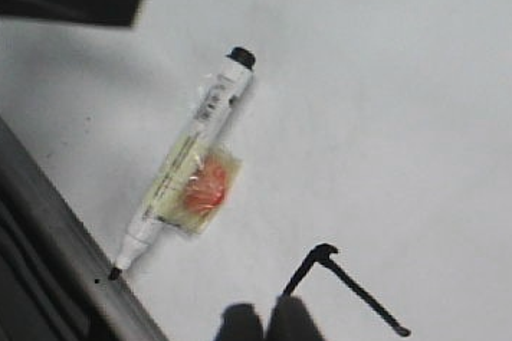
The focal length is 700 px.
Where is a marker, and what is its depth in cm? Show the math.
Pixel: (202, 133)
Edges: (110, 278), (249, 52)
Apparent span = sqrt((249 - 110)^2 + (278 - 52)^2) = 265 px
Actual span: about 14.1 cm
Depth = focal length * actual span / apparent span = 700 * 14.1 / 265 = 37.2 cm
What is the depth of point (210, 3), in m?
0.39
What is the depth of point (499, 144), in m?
0.31
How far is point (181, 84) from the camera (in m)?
0.39
